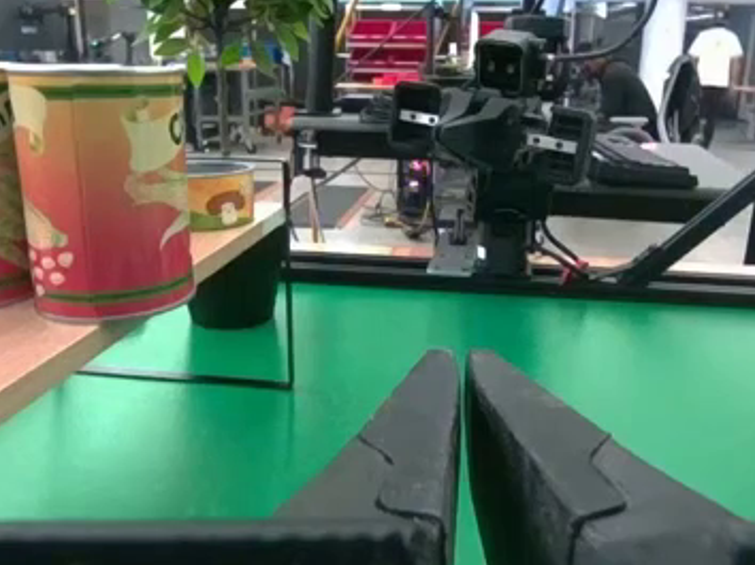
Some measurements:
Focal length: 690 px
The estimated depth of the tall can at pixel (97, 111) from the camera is 254 millimeters.
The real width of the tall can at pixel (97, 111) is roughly 61 millimeters.
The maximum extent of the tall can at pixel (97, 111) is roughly 96 millimeters.
